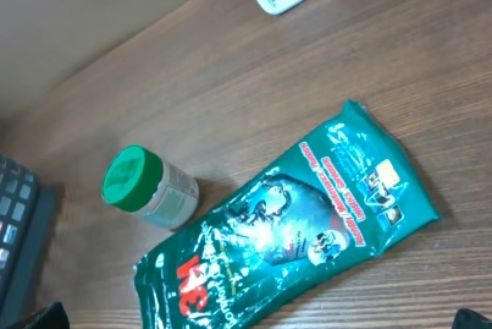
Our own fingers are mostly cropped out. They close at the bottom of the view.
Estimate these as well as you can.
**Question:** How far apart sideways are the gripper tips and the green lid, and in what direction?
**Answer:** Left: 122 millimetres

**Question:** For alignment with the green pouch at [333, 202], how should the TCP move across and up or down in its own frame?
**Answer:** Right: 60 millimetres and down: 77 millimetres

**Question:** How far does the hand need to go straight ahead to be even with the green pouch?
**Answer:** ~214 millimetres

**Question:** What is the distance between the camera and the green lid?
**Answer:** ~381 millimetres

